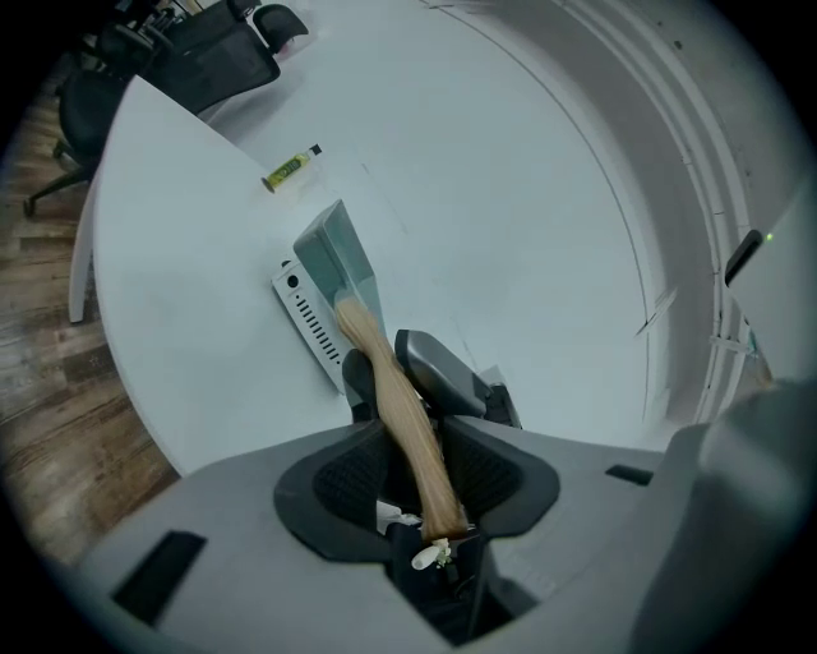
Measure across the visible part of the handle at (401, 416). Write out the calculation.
Actual size ~ 2.0 cm
Opposite edges: (384, 424), (423, 408)
Size in pixels = sqrt((423 - 384)**2 + (424 - 408)**2) = 42 px
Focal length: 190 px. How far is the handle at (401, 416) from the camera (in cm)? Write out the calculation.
Distance from the camera = focal length * actual size / size in pixels = 190 * 2.0 / 42 = 9.0 cm
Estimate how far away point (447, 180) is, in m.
0.60
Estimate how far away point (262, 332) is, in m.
0.26
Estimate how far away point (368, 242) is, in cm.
62.3
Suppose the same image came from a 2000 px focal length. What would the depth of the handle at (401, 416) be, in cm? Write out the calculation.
Distance from the camera = focal length * actual size / size in pixels = 2000 * 2.0 / 42 = 95.2 cm
